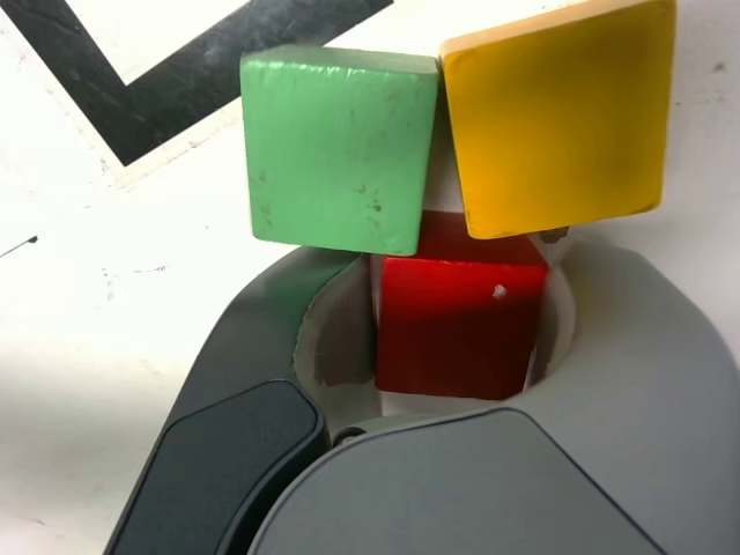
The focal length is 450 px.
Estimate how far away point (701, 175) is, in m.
0.128
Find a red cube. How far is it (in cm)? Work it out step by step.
Pixel: (460, 301)
Endpoints: (381, 298), (538, 313)
Size in the image = √((538 - 381)² + (313 - 298)²) = 158 px
Physical size ≈ 3.9 cm
Distance = focal length × physical size / size in the image = 450 × 3.9 / 158 = 11.1 cm
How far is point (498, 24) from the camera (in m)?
0.114
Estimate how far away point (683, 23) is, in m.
0.110
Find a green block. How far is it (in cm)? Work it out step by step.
Pixel: (338, 120)
Endpoints: (246, 140), (427, 157)
Size in the image = √((427 - 246)² + (157 - 140)²) = 182 px
Physical size ≈ 3.9 cm
Distance = focal length × physical size / size in the image = 450 × 3.9 / 182 = 9.6 cm
